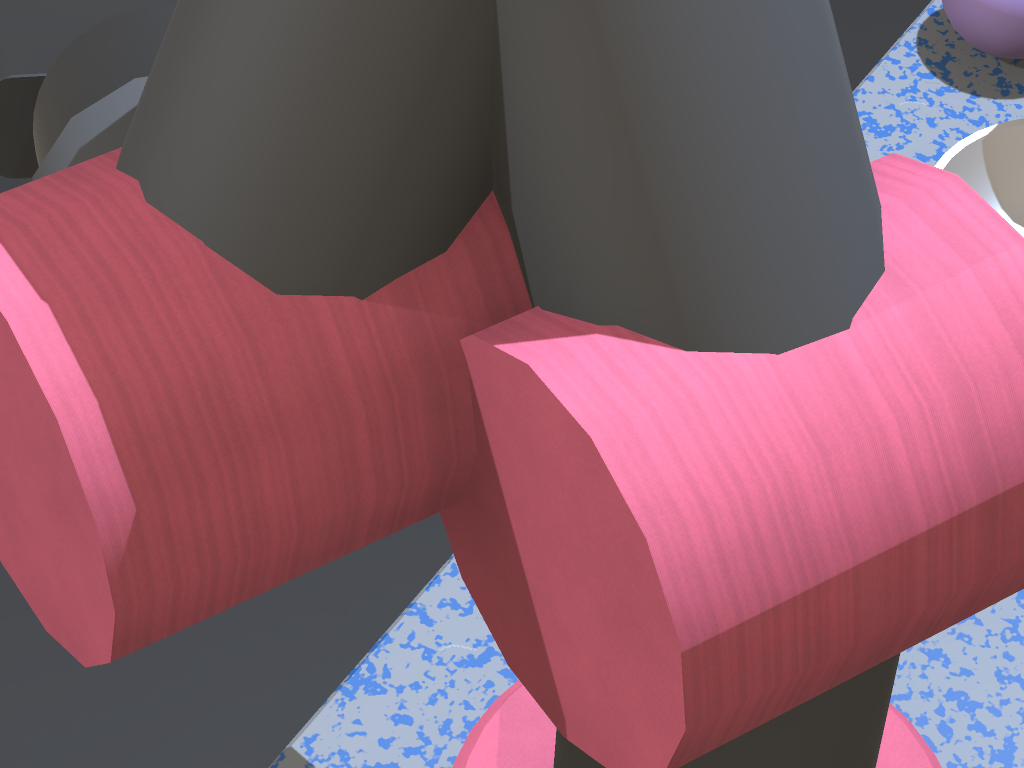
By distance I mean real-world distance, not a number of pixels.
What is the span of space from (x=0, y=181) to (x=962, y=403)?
1.498 meters

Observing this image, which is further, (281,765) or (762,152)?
(281,765)

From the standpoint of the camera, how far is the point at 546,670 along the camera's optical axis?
2.150 ft

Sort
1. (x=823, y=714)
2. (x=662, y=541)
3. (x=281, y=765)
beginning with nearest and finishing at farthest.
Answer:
(x=662, y=541) < (x=823, y=714) < (x=281, y=765)

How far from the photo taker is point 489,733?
0.775m

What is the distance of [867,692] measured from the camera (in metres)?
0.670

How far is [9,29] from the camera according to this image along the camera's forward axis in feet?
2.552

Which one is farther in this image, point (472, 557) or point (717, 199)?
point (472, 557)

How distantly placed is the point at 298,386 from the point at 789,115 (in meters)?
0.118

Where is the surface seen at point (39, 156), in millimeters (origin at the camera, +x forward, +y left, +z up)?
(741, 121, 58)

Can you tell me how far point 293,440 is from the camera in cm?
61.0

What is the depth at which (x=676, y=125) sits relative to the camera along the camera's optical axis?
1.933 ft

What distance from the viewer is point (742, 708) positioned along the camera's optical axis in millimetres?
611

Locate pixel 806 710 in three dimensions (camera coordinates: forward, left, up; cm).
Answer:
(65.9, -6.7, -7.5)

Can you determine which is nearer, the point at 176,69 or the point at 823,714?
the point at 176,69

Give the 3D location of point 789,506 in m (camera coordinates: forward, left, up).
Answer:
(0.596, -0.057, -0.025)

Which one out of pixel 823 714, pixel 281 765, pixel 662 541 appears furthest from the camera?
pixel 281 765

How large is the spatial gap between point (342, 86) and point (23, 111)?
18.9 cm

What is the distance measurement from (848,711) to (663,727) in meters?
0.073

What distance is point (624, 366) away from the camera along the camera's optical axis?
1.967ft

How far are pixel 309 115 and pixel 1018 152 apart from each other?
0.428 meters

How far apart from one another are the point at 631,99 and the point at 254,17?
8.0cm

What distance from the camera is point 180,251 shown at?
1.988 ft
